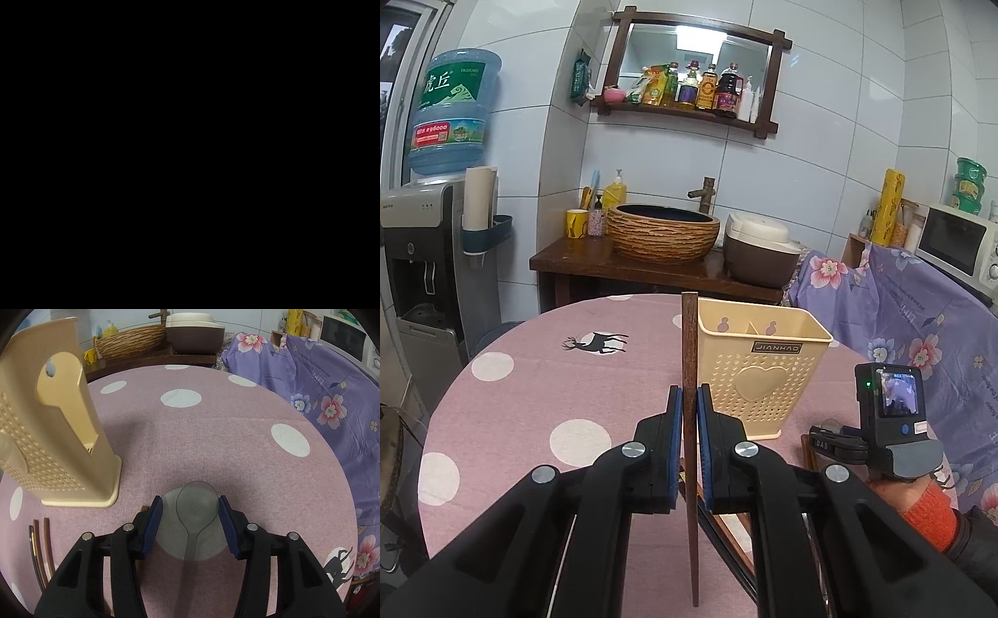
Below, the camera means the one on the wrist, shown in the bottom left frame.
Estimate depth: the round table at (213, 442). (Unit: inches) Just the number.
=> 6.7
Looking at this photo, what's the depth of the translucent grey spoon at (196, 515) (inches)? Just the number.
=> 4.8
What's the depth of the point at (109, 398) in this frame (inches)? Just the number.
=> 9.9
